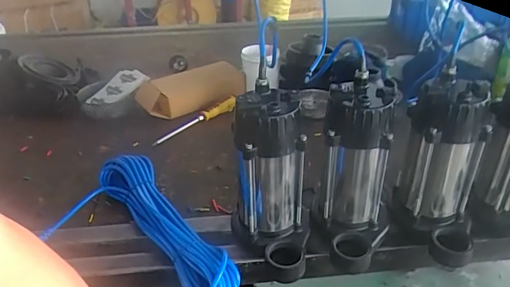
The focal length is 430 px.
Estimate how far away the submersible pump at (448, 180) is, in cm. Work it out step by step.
Edges: (463, 79), (436, 261)
Physical size ≈ 25.9 cm
Size in pixels = √((463 − 436)² + (261 − 79)²) = 184 px
Distance from the camera = focal length × physical size ÷ size in pixels = 430 × 25.9 ÷ 184 = 60.5 cm
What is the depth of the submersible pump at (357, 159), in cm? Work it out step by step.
Edges: (365, 71), (346, 273)
Physical size ≈ 28.3 cm
Size in pixels = √((365 − 346)² + (273 − 71)²) = 203 px
Distance from the camera = focal length × physical size ÷ size in pixels = 430 × 28.3 ÷ 203 = 59.9 cm
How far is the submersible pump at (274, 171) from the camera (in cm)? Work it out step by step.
Edges: (270, 89), (270, 280)
Physical size ≈ 26.5 cm
Size in pixels = 280 − 89 = 191 px
Distance from the camera = focal length × physical size ÷ size in pixels = 430 × 26.5 ÷ 191 = 59.7 cm
